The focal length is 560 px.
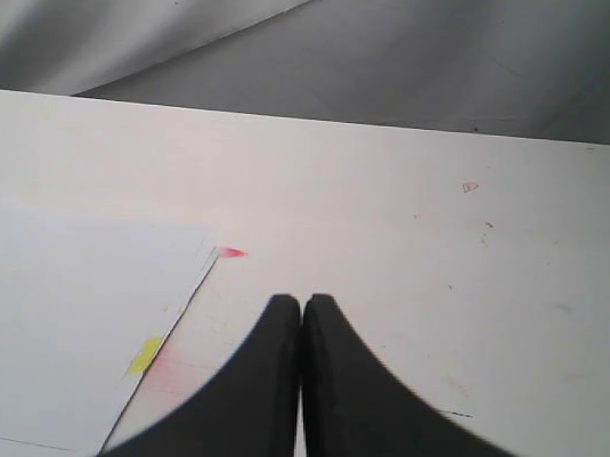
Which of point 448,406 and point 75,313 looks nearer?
point 448,406

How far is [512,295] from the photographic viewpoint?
0.42m

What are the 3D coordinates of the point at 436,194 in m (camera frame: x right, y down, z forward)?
(0.126, -0.033, 0.543)

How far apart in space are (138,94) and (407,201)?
684mm

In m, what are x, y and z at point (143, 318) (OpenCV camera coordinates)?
(-0.112, 0.062, 0.389)

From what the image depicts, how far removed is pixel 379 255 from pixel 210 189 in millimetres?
183

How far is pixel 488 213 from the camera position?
515mm

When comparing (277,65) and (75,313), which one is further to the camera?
(277,65)

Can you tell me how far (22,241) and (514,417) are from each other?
1.273 feet

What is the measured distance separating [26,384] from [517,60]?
0.80 meters

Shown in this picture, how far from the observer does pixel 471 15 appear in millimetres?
846

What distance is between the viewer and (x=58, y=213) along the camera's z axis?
0.50 metres

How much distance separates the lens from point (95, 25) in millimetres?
967

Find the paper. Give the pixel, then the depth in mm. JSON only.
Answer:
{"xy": [45, 321], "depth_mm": 384}

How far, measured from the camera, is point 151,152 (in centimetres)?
60.7

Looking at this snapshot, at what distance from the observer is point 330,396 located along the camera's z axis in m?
0.08

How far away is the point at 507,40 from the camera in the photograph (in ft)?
2.80

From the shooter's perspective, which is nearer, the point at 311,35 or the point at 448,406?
the point at 448,406
